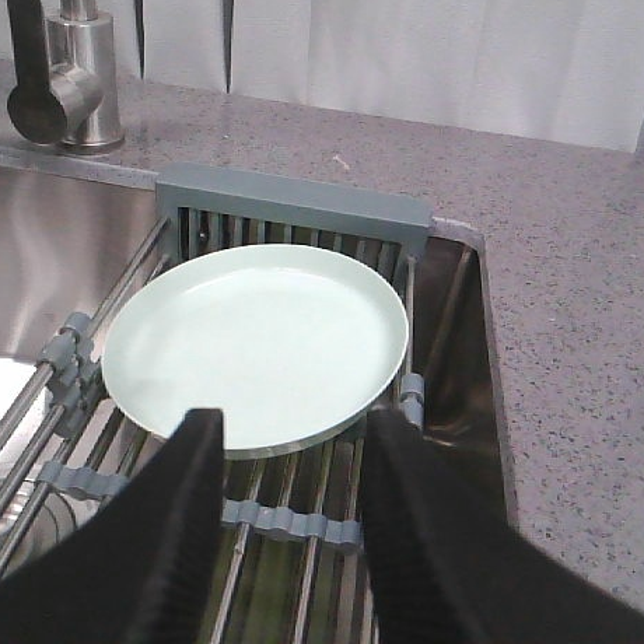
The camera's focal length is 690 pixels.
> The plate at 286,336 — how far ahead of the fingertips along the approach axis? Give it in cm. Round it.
Roughly 30 cm.
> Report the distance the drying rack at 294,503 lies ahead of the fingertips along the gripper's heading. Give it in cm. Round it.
The drying rack at 294,503 is 21 cm ahead.
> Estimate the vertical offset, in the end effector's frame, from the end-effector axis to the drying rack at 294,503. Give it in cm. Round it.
Go 17 cm down.
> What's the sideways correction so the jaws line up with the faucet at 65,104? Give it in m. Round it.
Should be 0.15 m to the left.
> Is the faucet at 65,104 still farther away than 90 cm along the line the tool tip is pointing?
No
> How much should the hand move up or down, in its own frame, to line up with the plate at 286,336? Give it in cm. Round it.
Shift 12 cm down.
